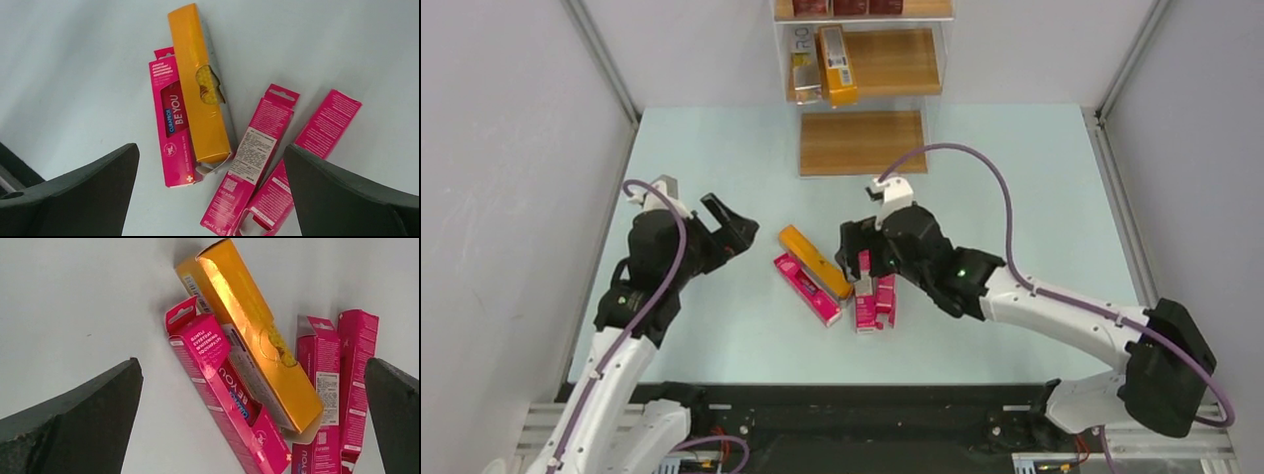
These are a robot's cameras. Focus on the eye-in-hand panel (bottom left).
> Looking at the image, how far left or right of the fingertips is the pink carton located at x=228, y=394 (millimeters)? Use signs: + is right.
-22
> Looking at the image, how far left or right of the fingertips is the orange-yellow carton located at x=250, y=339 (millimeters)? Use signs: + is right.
-2
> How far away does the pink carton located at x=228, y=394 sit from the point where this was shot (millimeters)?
333
